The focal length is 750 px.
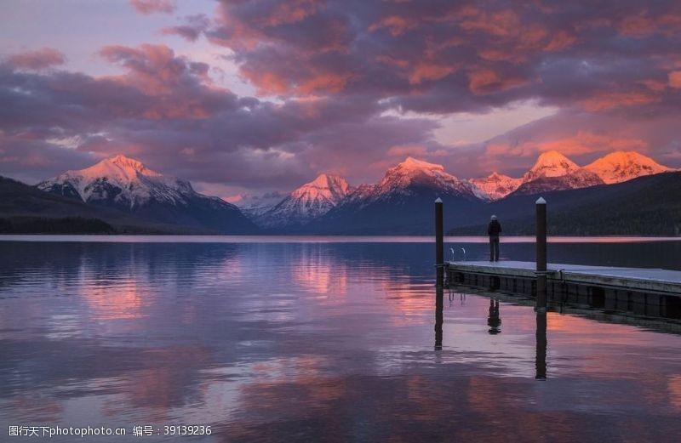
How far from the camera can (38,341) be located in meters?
27.2

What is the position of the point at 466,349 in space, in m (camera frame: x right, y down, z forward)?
(4.31, 4.35, 25.52)

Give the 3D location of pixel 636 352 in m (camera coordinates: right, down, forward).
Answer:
(9.65, 4.28, 24.42)

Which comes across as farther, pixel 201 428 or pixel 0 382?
pixel 0 382

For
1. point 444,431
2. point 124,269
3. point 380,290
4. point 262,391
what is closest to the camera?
point 444,431

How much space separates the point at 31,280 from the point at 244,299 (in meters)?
22.4

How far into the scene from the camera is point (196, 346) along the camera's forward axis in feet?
85.8

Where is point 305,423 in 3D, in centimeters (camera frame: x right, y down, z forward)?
(-75, 429, 1586)

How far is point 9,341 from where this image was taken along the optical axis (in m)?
27.2

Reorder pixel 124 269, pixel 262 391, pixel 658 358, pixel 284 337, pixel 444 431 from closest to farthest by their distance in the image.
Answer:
pixel 444 431 → pixel 262 391 → pixel 658 358 → pixel 284 337 → pixel 124 269

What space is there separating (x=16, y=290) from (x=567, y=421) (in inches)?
1628

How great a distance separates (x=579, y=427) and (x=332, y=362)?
9021mm

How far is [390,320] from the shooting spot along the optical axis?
110ft

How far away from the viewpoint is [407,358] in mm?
23516

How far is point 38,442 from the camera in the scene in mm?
14891

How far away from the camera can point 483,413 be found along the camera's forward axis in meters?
16.6

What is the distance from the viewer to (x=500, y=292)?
50812mm

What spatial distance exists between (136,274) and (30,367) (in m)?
45.4

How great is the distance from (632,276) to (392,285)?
19.6 meters

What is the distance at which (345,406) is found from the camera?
56.7ft

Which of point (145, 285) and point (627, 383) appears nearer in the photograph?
point (627, 383)

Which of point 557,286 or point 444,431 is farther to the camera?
point 557,286

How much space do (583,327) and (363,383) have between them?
14775 millimetres
